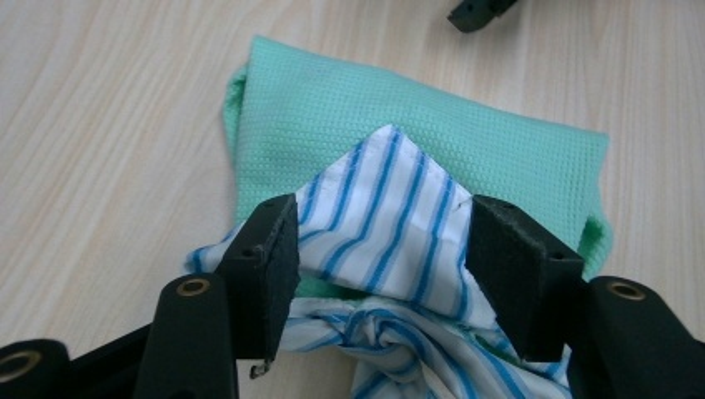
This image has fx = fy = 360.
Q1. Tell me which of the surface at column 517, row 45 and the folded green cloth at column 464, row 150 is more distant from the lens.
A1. I'd go with the surface at column 517, row 45.

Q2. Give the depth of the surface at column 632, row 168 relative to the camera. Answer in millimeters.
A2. The camera is 182 millimeters from the surface at column 632, row 168.

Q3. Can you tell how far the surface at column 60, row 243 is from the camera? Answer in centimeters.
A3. 15.7 centimeters from the camera.

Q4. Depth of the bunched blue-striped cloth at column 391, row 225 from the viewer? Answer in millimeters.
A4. The camera is 134 millimeters from the bunched blue-striped cloth at column 391, row 225.

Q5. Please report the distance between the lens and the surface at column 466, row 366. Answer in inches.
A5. About 3.9 inches from the camera.

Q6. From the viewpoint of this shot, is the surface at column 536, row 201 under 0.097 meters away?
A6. No.

